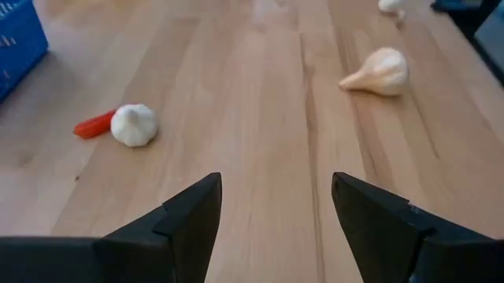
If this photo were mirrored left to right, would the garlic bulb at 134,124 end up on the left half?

no

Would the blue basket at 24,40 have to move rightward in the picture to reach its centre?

yes

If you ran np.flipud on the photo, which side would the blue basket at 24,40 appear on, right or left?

left

